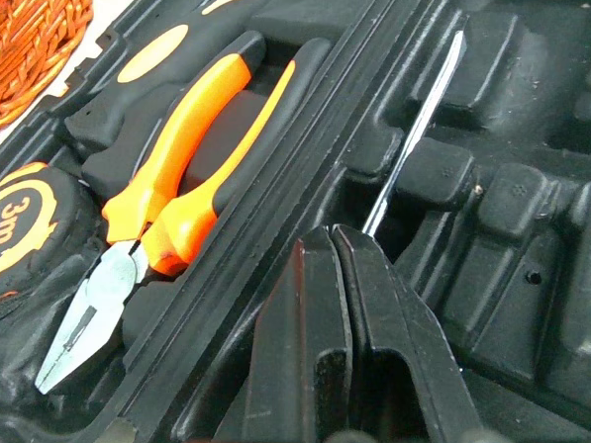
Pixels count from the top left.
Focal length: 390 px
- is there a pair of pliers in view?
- Yes, there's a pair of pliers on the left side of the case.
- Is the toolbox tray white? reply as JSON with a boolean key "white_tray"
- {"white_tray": false}
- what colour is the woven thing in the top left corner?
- Orange
- Quick one: depth of the thin steel screwdriver shaft @ (x=413, y=135)? A rough figure will do. Reply in plain English.
- The depth of the thin steel screwdriver shaft @ (x=413, y=135) is 11 centimeters.
- I want to know how far the point at (x=243, y=344) is from the camera. A rough figure will do. Reply in plain English.
- The distance from the camera to the point at (x=243, y=344) is 9 centimeters.
